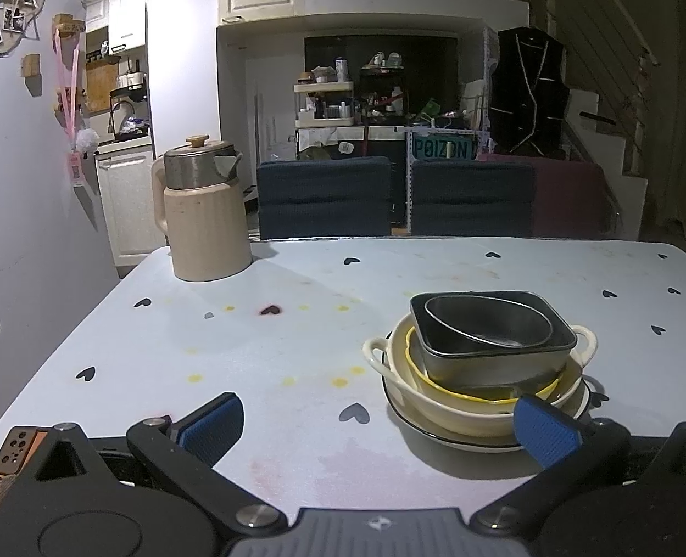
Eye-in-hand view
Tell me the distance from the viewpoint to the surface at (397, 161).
2151mm.

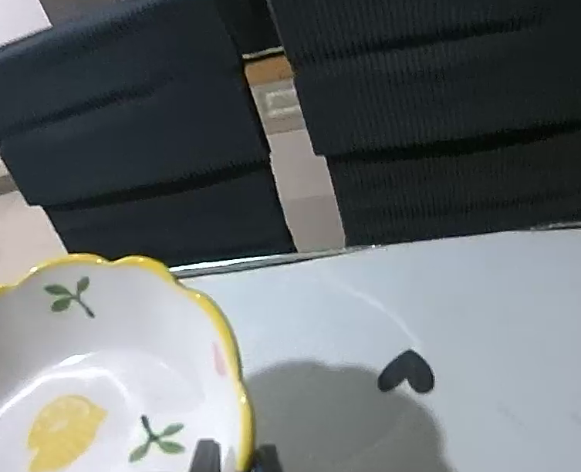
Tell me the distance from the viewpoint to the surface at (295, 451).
261mm.

